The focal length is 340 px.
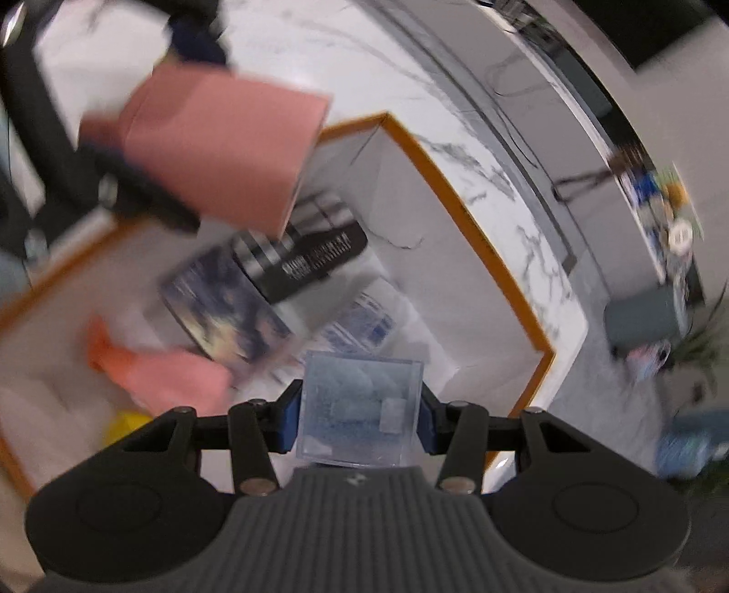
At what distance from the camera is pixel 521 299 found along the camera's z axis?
237mm

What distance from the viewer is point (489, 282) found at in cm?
25.3

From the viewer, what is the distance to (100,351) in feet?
0.607

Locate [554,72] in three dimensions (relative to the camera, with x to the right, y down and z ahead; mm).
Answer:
(960, -1158, 1187)

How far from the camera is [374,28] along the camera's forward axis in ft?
1.455

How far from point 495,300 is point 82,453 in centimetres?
33.7

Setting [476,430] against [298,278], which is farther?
[298,278]

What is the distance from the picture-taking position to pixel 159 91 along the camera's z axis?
0.297 feet

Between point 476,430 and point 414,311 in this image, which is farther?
point 414,311

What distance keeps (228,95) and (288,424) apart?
0.375 ft

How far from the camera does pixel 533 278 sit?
42.0 centimetres

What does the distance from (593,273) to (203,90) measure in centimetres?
170.0

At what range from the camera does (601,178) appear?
1.162 metres

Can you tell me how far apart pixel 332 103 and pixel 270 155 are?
302mm

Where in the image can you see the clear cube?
[361, 411]

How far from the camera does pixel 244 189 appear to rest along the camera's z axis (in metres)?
0.118

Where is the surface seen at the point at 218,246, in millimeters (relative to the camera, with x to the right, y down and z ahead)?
(-102, -44, 230)

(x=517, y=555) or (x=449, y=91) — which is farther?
(x=449, y=91)
